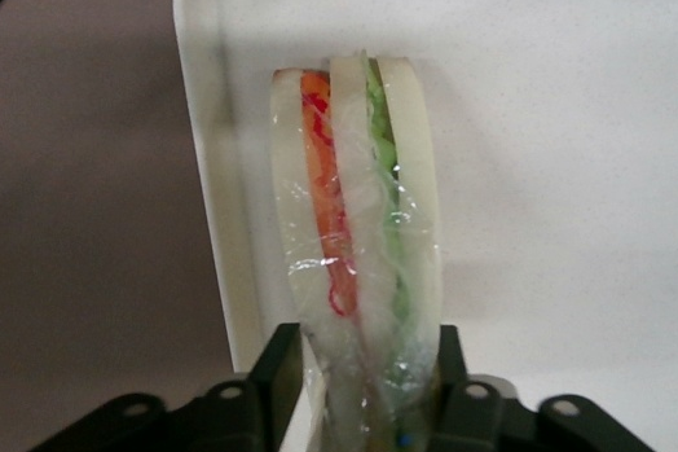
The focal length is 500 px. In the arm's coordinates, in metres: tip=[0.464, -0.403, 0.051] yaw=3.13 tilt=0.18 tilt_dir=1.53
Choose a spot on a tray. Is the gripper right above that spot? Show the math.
Tray: at (611, 130)
Spot straight below the gripper: (369, 348)
Error right in the image ≈ 0.089 m
Error up in the image ≈ 0.061 m
Image right, in the arm's axes = (cos(yaw), sin(yaw)) = (cos(3.13), sin(3.13)) = (-1.000, 0.012)
Image up, in the arm's axes = (-sin(yaw), cos(yaw)) = (-0.012, -1.000)
Move = error right * image right + error up * image up = 0.089 * (-1.000, 0.012) + 0.061 * (-0.012, -1.000) = (-0.090, -0.060) m
Target = tip + move = (0.464, -0.403) + (-0.090, -0.060) = (0.374, -0.463) m
Length of the move = sqrt((-0.090)^2 + (-0.060)^2) = 0.108 m
Lined up (within 0.02 m)? 0.108 >= 0.02, so no
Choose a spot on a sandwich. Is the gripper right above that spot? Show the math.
Sandwich: at (355, 222)
Spot straight below the gripper: (369, 348)
Error right in the image ≈ -0.001 m
Error up in the image ≈ 0.051 m
Image right, in the arm's axes = (cos(yaw), sin(yaw)) = (cos(3.13), sin(3.13)) = (-1.000, 0.012)
Image up, in the arm's axes = (-sin(yaw), cos(yaw)) = (-0.012, -1.000)
Move = error right * image right + error up * image up = -0.001 * (-1.000, 0.012) + 0.051 * (-0.012, -1.000) = (0.000, -0.051) m
Target = tip + move = (0.464, -0.403) + (0.000, -0.051) = (0.464, -0.454) m
Length of the move = sqrt(0.000^2 + (-0.051)^2) = 0.051 m
Lined up (within 0.02 m)? 0.051 >= 0.02, so no
